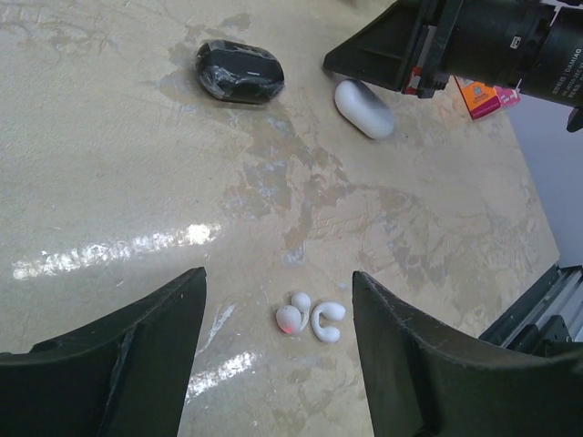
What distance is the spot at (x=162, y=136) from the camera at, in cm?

21.2

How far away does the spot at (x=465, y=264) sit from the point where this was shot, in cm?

39.2

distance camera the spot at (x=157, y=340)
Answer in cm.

9.5

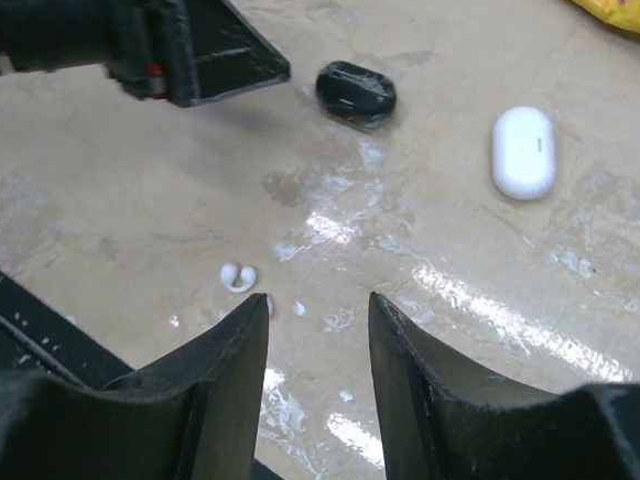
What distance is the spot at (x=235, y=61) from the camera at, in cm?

25.8

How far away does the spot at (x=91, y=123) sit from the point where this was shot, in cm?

41.3

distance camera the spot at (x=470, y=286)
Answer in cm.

29.8

